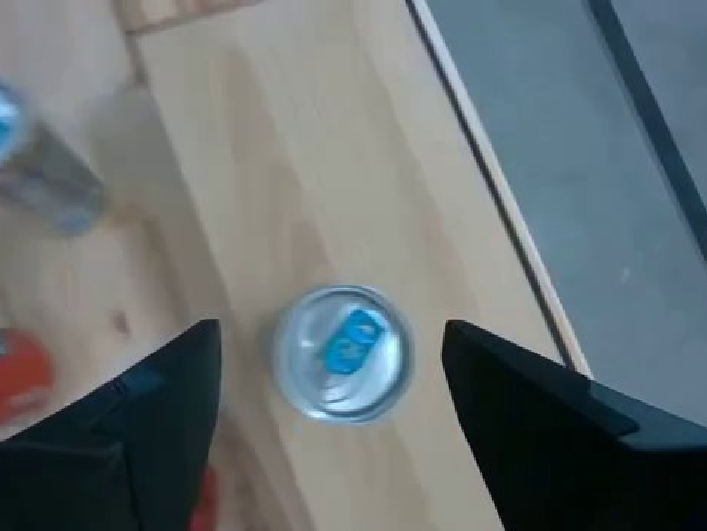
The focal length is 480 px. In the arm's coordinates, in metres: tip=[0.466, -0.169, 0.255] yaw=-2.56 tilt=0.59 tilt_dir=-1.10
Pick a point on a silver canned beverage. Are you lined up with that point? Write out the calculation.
Silver canned beverage: pixel (344, 353)
Where the gripper would land: (315, 357)
Error right in the image: about 0.011 m
Error up in the image: about 0.001 m
Image right, in the arm's axes = (cos(yaw), sin(yaw)) = (cos(-2.56), sin(-2.56)) = (-0.836, -0.549)
Image up, in the arm's axes = (-sin(yaw), cos(yaw)) = (0.549, -0.836)
Move = error right * image right + error up * image up = 0.011 * (-0.836, -0.549) + 0.001 * (0.549, -0.836) = (-0.009, -0.007) m
Goal = tip + move = (0.466, -0.169) + (-0.009, -0.007) = (0.457, -0.176) m
Length of the move = sqrt((-0.009)^2 + (-0.007)^2) = 0.011 m
Lined up (within 0.02 m)? 0.011 < 0.02, so yes
